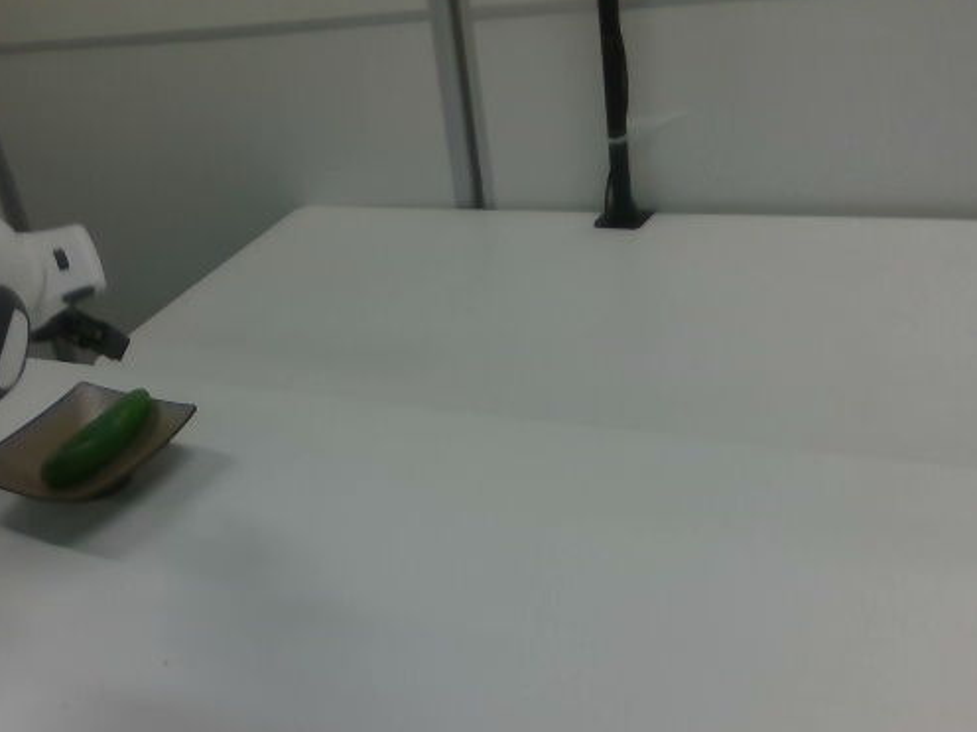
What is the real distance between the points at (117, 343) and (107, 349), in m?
0.03
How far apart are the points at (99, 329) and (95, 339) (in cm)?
1.1
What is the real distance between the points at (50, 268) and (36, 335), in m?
0.09
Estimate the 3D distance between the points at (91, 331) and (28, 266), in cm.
14.6
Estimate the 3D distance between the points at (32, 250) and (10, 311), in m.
0.10
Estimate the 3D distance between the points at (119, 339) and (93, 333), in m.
0.05
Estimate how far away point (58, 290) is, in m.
1.13
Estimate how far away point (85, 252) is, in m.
1.14
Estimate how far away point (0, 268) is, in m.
1.03
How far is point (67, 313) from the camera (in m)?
1.20
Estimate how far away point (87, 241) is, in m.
1.15
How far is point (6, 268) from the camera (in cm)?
104.1
